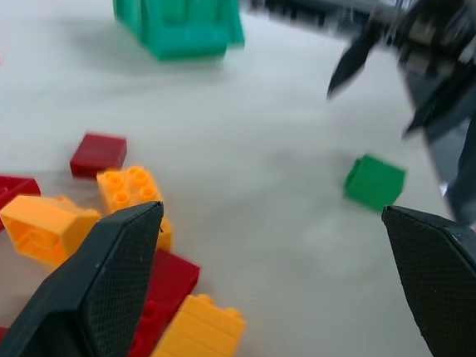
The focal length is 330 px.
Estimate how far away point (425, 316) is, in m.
0.078
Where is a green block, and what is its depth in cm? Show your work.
Position in the image: (375, 183)
Opposite edges: (364, 205), (384, 162)
Size in the image = sqrt((384 - 364)**2 + (205 - 162)**2) = 47 px
Physical size ~ 4.2 cm
Distance from the camera = focal length * physical size / size in the image = 330 * 4.2 / 47 = 29.5 cm
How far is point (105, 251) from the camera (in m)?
0.067
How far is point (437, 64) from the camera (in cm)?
26.0
